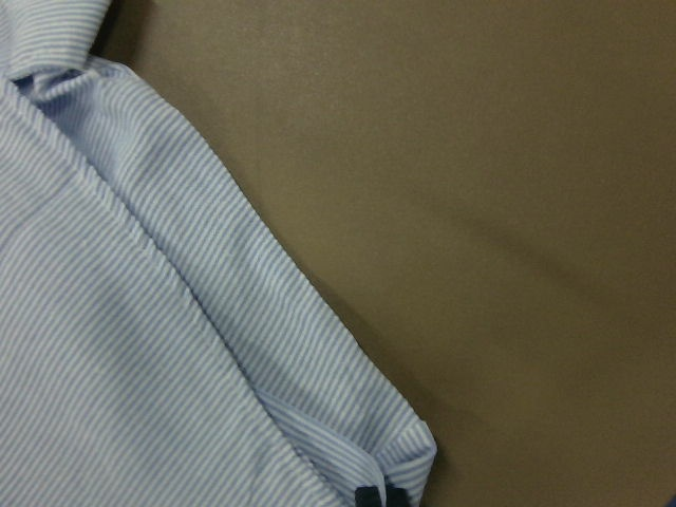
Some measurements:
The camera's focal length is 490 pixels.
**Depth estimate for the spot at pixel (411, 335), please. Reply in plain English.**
16.3 cm, roughly.

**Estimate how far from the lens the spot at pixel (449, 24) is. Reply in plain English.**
17.1 cm.

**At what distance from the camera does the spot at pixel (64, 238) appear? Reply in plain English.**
Around 16.6 cm.

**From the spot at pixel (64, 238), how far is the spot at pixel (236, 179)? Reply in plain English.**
I'd say 6.1 cm.

